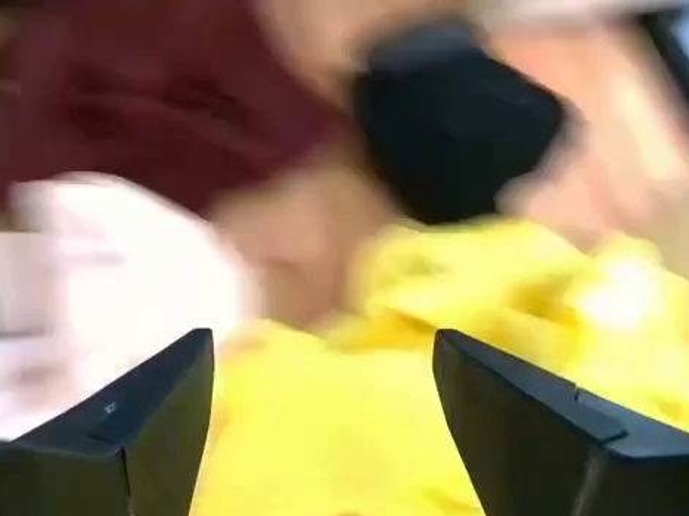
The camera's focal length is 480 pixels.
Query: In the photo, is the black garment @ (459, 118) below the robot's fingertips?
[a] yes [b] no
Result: [b]
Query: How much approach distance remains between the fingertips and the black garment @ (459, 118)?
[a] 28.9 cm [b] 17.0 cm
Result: [b]
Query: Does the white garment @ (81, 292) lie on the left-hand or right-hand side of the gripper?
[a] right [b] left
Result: [b]
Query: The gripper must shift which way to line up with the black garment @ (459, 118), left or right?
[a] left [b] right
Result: [b]
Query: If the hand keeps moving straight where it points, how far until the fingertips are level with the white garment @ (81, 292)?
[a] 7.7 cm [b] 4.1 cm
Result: [a]
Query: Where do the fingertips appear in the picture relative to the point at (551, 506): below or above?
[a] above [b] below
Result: [a]
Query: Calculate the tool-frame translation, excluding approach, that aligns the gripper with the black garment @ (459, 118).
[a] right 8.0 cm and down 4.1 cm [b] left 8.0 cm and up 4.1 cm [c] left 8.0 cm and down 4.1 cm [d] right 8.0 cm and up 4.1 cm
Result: [d]
